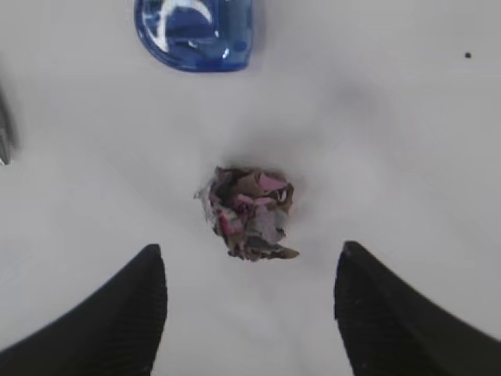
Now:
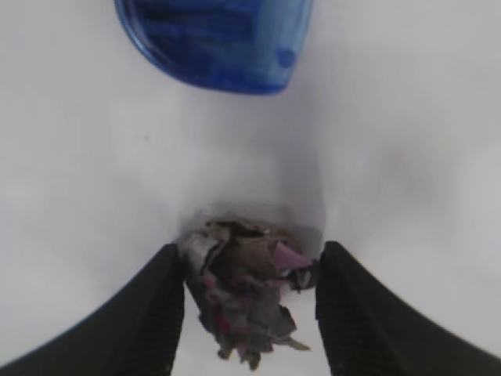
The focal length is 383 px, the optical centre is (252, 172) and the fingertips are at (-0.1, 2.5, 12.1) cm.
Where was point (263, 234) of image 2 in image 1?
[253, 172]
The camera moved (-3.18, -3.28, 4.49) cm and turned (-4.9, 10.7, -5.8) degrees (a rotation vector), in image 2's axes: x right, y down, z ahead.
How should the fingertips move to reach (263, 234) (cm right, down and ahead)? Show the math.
Match in image 1: (253, 172)
Lens distortion: small
With the camera's turn undone = (253, 172) rotated by (4.9, -10.7, 5.8) degrees = (182, 135)
Shift in y = 135 - 234 = -99 px
Pixels from centre = 135 - 172 = -37 px
Depth = (focal length * move down - pixels from centre * move ahead) / shift = (383 * (-3.28) - (-37) * 4.49) / (-99) = (-1256.24 - (-166.13)) / (-99) = -1090.11 / (-99) = 11.0 cm
Right of the camera = (x - centre x) * depth / focal length = (263 - 252) * 11.0 / 383 = 0.3 cm
Down from the camera = (y - centre y) * depth / focal length = (234 - 172) * 11.0 / 383 = 1.8 cm
From the fingertips = (right, down, depth) - fingertips = (0.3, 1.8, 11.0) - (-0.1, 2.5, 12.1) = (0.4, -0.7, -1.1) cm
Between the fingers? maybe
